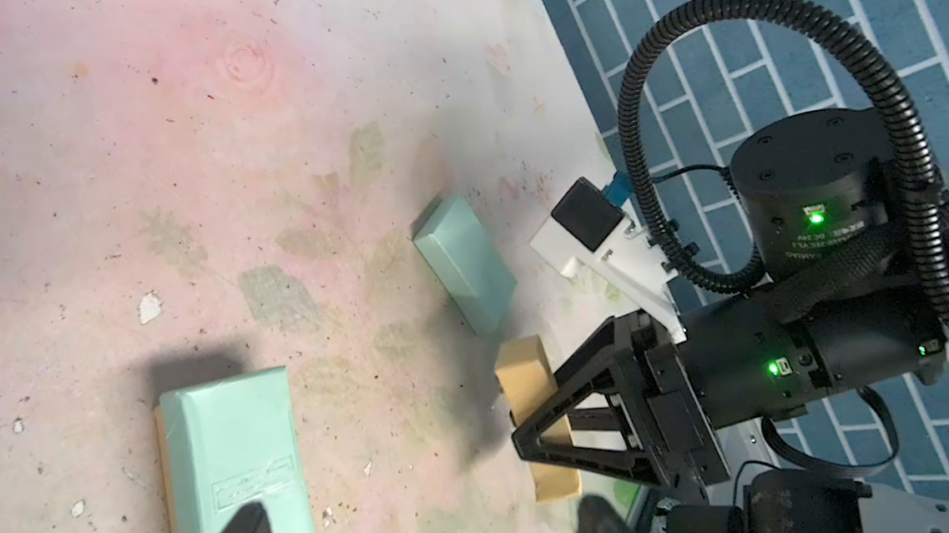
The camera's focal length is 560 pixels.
Query: In this wrist-cam shot, is the mint-green lift-off lid box @ (232,459) on the left or the right side of the fingers?
Options: left | right
Result: left
Query: how far ahead of the gripper tips is the mint-green lift-off lid box @ (232,459) along its axis
Options: 18.1 cm | 8.9 cm | 2.1 cm | 4.4 cm
Result: 8.9 cm
Query: how much to nudge the hand left or right for the small tan box @ (527,383)
Options: 5.9 cm to the left | 5.9 cm to the right
Result: 5.9 cm to the right
Query: how far in front of the tool tip is the small tan box @ (527,383), along the approach
Options: 29.3 cm | 17.2 cm
Result: 17.2 cm
